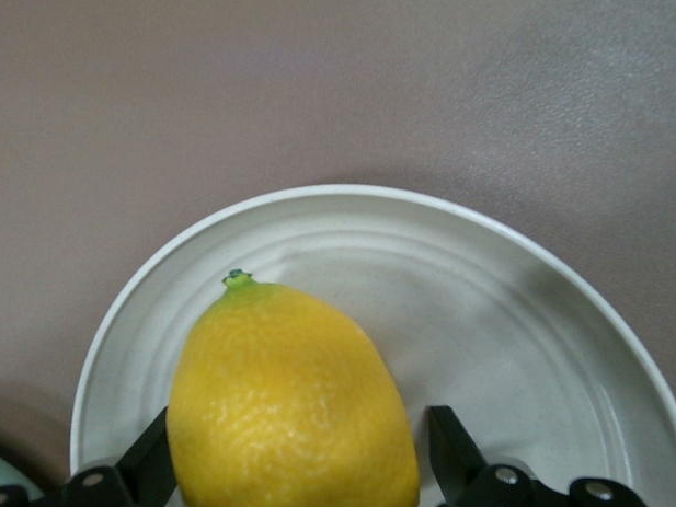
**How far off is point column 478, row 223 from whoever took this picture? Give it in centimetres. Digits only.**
12.8

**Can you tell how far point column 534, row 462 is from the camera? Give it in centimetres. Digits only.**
13.3

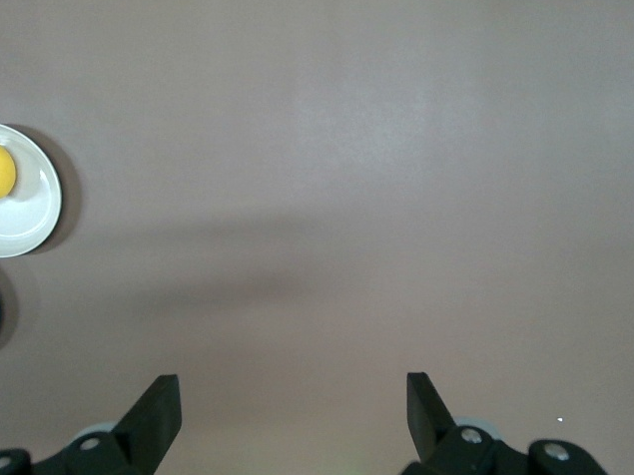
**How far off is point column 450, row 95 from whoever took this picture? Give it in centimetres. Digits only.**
56.4

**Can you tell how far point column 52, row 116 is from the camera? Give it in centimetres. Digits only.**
56.8

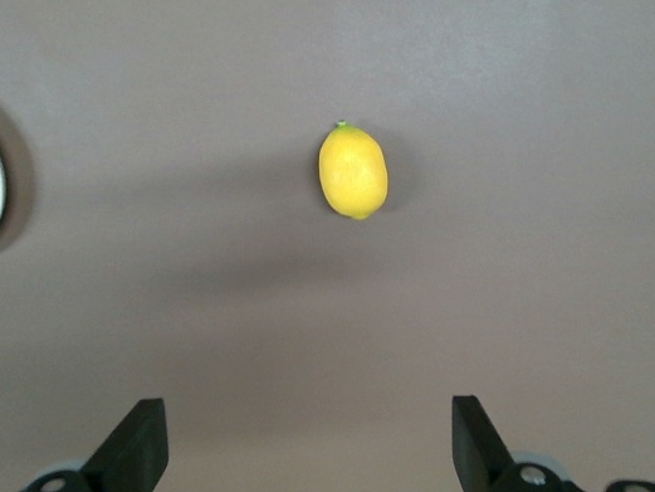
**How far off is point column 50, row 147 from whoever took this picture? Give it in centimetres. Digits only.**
49.8

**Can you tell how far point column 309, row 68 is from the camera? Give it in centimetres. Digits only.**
45.6

